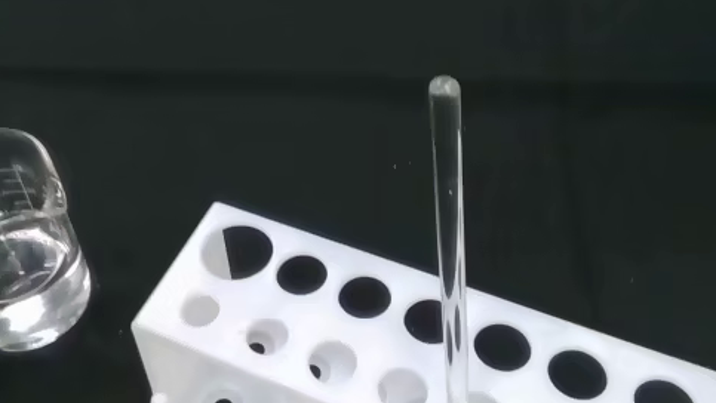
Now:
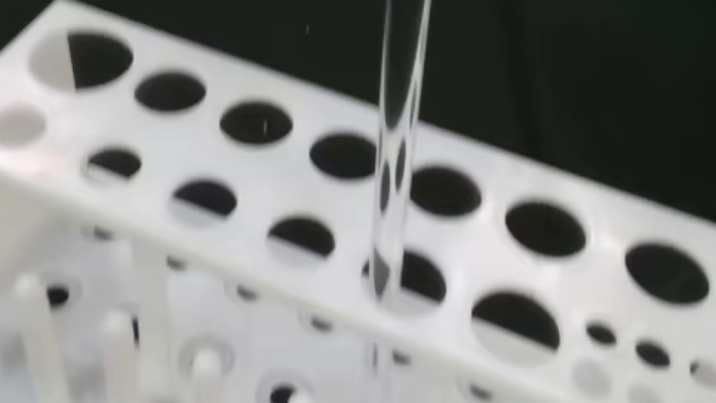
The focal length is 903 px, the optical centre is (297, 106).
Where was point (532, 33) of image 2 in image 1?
[582, 156]
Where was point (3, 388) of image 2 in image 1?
out of view
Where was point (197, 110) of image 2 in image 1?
[322, 289]
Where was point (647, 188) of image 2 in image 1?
[678, 296]
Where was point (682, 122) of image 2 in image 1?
[709, 233]
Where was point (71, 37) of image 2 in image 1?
[225, 230]
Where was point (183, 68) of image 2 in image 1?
[308, 254]
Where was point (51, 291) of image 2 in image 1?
out of view
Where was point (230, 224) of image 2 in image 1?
[352, 381]
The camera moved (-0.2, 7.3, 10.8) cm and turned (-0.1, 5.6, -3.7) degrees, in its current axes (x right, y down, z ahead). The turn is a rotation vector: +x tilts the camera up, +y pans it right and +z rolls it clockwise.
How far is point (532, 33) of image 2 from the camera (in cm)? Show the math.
Match in image 1: (582, 156)
Lens distortion: small
Corrected for the turn = (582, 156) rotated by (0.1, -5.6, 3.7) degrees = (484, 168)
Parallax in y = 168 - 33 = 135 px
Pixels from centre = 168 - 106 = 62 px
Depth = (focal length * move down - pixels from centre * move ahead) / parallax = (903 * 7.3 - 62 * 10.8) / 135 = (6591.9 - 669.6) / 135 = 5922.3 / 135 = 43.9 cm
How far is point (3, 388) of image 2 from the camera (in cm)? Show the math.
Match in image 1: out of view, so can't triangulate
Depth by eye ~ 28.7 cm
